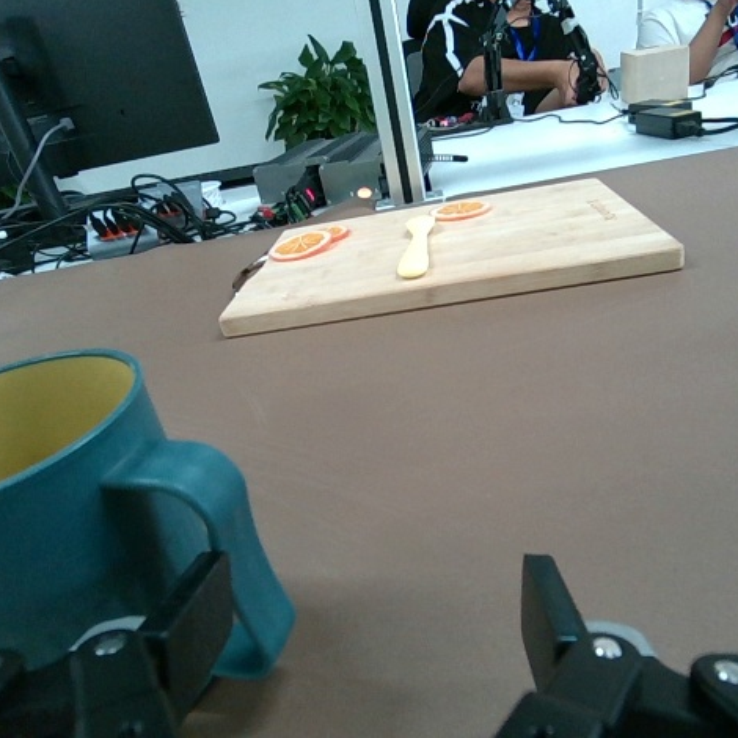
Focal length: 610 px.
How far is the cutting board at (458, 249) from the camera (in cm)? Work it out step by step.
Physical size ≈ 32.7 cm
Edges: (245, 282), (651, 221)
Size in the image = √((651 - 245)² + (282 - 221)²) = 411 px
Depth = focal length · physical size / size in the image = 610 · 32.7 / 411 = 48.5 cm
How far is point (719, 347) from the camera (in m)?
0.319
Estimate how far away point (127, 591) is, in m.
0.155
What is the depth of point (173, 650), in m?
0.119
